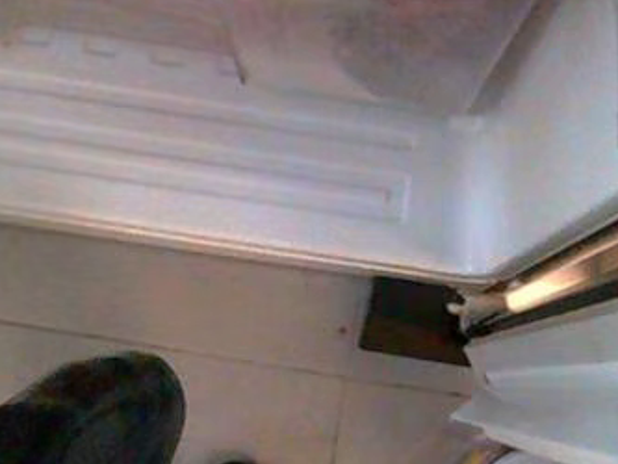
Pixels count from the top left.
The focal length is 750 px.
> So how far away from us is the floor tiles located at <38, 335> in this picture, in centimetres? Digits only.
65.4
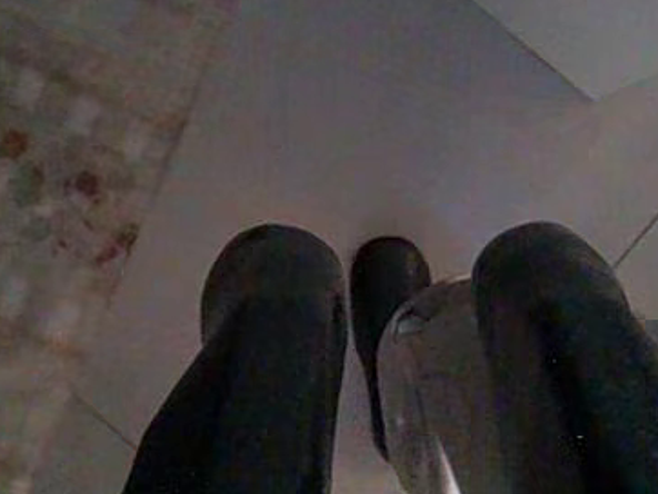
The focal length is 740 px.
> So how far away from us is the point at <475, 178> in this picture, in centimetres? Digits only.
61.0
